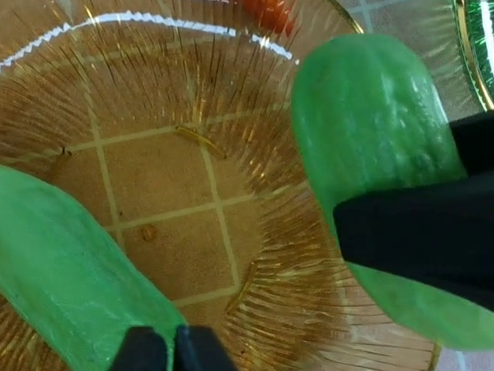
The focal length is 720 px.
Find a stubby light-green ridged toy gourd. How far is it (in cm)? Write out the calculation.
Position in the image: (60, 270)
Edge pixels: (21, 316), (109, 236)
Span in the image = √((109 - 21)² + (316 - 236)²) = 119 px
Physical span ≈ 4.6 cm
Distance from the camera = focal length × physical span / span in the image = 720 × 4.6 / 119 = 27.8 cm
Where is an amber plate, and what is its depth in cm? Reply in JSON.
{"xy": [96, 74], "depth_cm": 31.3}
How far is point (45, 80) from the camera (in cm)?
30.6
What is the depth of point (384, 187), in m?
0.22
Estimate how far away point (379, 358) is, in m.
0.31
